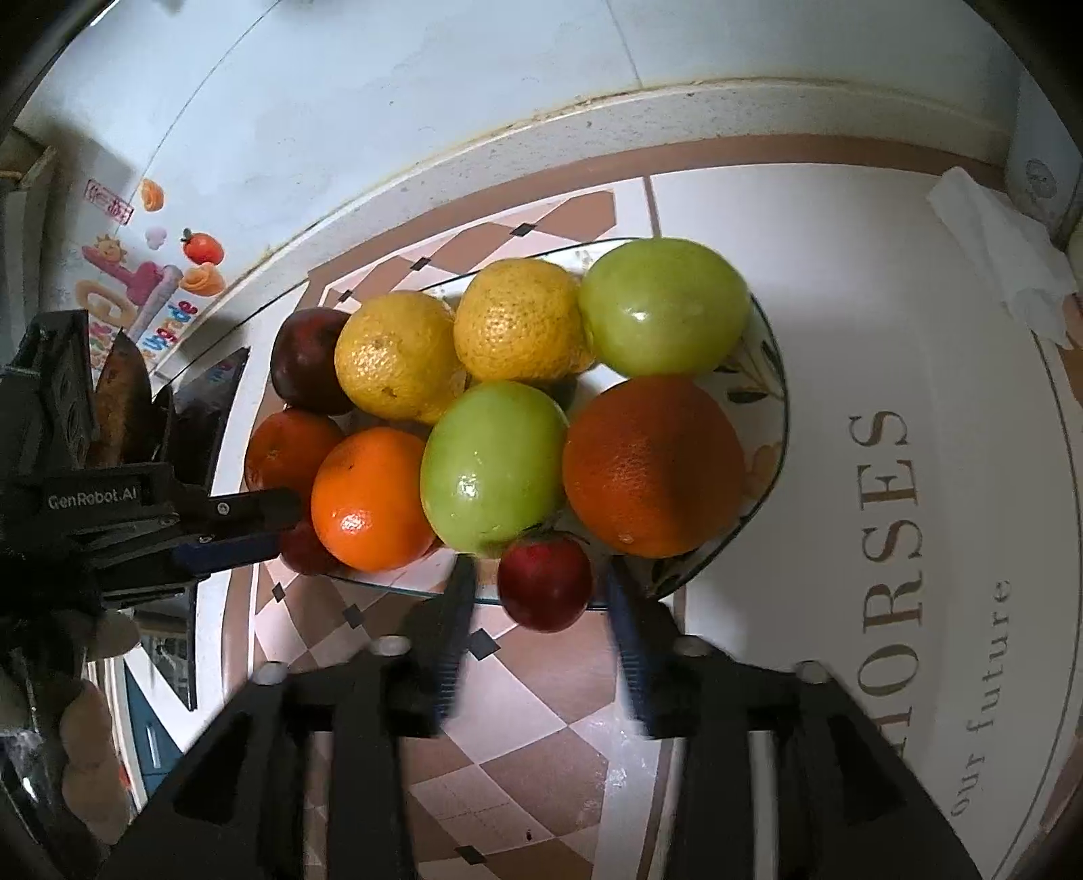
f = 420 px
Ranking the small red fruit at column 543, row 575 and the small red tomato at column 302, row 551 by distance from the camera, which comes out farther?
small red tomato
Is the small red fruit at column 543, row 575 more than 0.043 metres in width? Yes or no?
No
